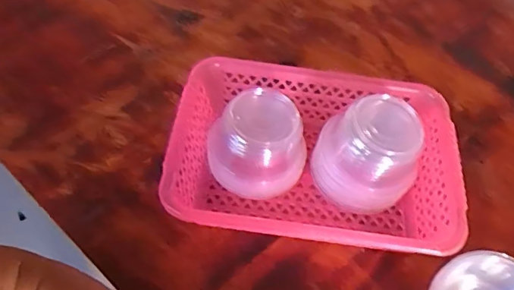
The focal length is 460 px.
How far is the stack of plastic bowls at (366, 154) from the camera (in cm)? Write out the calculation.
Opposite edges: (367, 95), (366, 214)
Actual span ≈ 13.4 cm
Apparent span = √((367 − 366)² + (214 − 95)²) = 119 px
Distance from the camera = focal length × actual span / apparent span = 460 × 13.4 / 119 = 51.8 cm
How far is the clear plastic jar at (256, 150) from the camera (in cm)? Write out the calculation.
Opposite edges: (256, 87), (256, 199)
Actual span ≈ 13.0 cm
Apparent span = 199 − 87 = 112 px
Distance from the camera = focal length × actual span / apparent span = 460 × 13.0 / 112 = 53.4 cm
